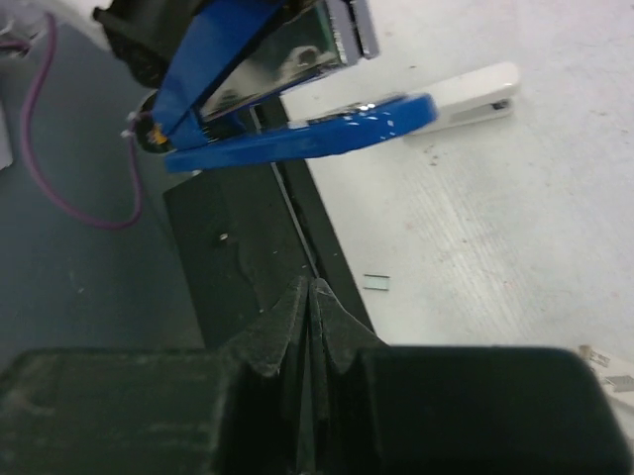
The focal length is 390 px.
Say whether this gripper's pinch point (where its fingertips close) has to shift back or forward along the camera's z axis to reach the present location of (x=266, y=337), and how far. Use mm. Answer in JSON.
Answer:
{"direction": "back", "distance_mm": 64}

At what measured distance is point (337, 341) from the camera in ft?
0.275

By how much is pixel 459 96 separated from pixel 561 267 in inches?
6.75

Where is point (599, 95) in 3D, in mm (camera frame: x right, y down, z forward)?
(260, -129, 352)

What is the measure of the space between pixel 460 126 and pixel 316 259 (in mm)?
193

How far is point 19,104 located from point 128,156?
235 mm

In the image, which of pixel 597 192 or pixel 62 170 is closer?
pixel 597 192

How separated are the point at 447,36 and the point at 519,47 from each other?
0.072m

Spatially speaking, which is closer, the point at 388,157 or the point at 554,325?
the point at 554,325

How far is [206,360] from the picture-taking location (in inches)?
1.31

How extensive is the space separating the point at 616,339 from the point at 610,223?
96mm

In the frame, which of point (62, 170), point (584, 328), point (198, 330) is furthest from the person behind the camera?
point (62, 170)

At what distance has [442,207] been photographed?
1.202ft

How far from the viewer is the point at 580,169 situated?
34.2 cm

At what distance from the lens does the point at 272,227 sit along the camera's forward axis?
0.408 metres

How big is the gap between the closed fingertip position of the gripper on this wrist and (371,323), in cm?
22.4

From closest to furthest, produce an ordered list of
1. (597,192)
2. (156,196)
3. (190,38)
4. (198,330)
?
(190,38) → (597,192) → (198,330) → (156,196)

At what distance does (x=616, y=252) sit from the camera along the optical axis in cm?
31.9

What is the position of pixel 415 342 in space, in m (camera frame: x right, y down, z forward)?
(0.089, 0.094, 0.343)

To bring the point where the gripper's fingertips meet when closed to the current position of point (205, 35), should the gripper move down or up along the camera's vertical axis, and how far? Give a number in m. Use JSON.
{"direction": "up", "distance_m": 0.087}

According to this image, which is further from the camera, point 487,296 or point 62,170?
point 62,170

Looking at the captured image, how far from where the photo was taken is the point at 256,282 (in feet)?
1.302

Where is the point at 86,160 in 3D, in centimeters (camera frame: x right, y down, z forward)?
(-29.7, -9.8, 50.3)

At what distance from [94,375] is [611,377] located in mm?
359

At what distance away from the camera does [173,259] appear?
1.416 feet

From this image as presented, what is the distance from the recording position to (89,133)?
51.3 cm

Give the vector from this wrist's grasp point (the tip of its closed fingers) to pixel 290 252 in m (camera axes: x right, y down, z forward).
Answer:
(-0.022, -0.002, 0.247)
